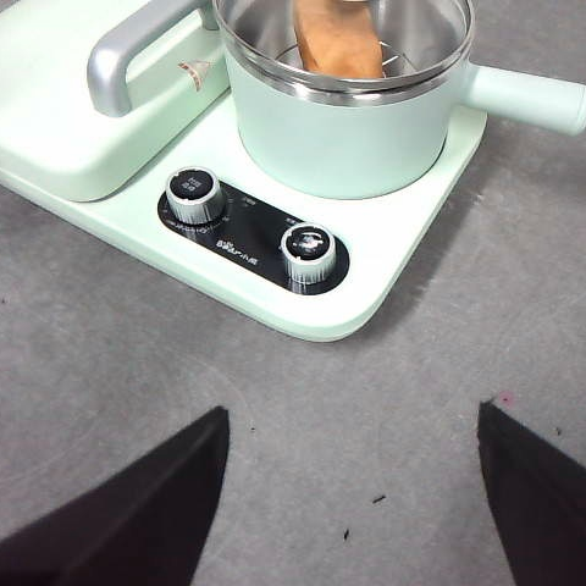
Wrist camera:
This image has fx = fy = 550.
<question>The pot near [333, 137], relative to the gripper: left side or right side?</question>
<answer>left</answer>
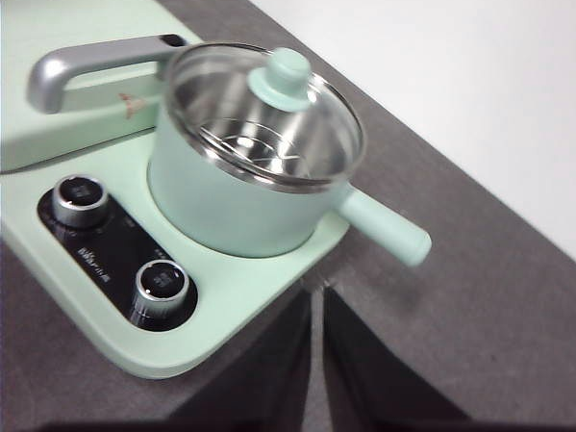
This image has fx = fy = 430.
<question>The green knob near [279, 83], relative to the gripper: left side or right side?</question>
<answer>left</answer>
